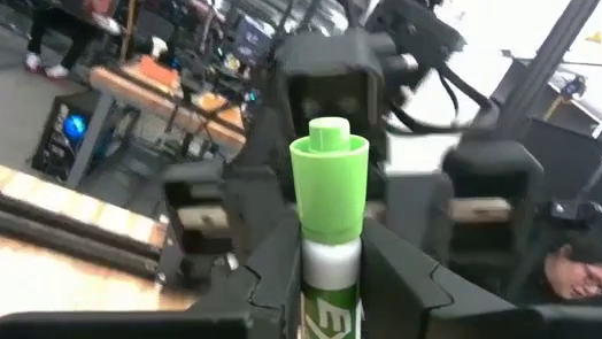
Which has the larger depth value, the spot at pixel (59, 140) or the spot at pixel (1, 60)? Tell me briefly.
The spot at pixel (1, 60) is the farther one.
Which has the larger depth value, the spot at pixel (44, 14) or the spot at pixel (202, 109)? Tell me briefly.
The spot at pixel (44, 14) is the farther one.
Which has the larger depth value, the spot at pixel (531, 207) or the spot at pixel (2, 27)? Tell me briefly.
The spot at pixel (2, 27) is the farther one.
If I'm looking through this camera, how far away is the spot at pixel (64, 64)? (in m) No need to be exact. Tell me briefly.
I'd say 3.7 m.
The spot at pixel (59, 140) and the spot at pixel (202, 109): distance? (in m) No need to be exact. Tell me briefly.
Approximately 1.0 m.
